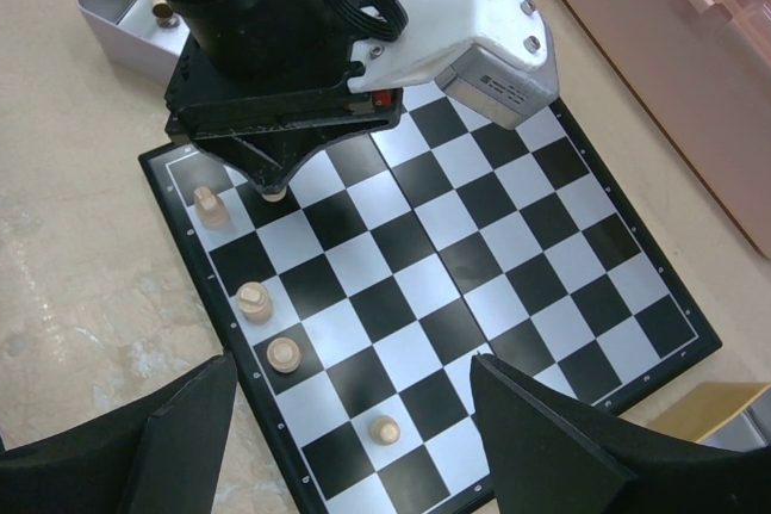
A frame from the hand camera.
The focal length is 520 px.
What is the forward (approach-axis) distance from the jaw tips to the board at (452, 245)?
A: 6.2 in
B: 10.1 in
C: 16.2 in
D: 26.2 in
Answer: A
In this picture, the board at (452, 245) is left of the gripper or right?
A: left
B: right
Answer: B
Tell me which way, left or right, the TCP should go for the light tan pawn at (253, 296).
A: left
B: right
Answer: A
Along the approach direction, how far must the gripper still advance to reach the light tan pawn at (253, 296)?
A: 2.9 in
B: 5.7 in
C: 4.1 in
D: 8.1 in
Answer: C
